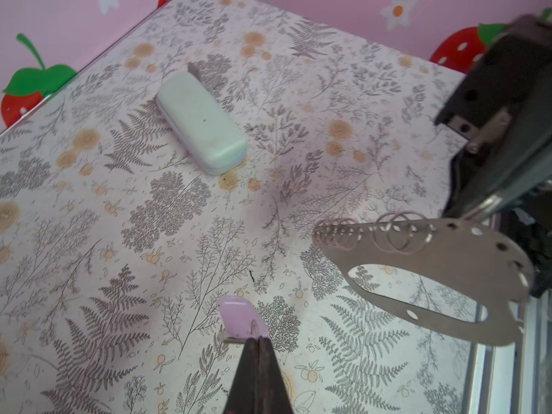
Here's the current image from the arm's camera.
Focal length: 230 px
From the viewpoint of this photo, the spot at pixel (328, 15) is 0.56 m away.
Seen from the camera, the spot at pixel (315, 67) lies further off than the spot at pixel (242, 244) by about 0.16 m.
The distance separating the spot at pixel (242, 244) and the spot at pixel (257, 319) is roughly 0.19 m.
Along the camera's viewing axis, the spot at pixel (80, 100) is 0.38 m out.
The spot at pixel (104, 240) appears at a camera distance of 0.29 m.
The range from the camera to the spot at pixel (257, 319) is 0.12 m.
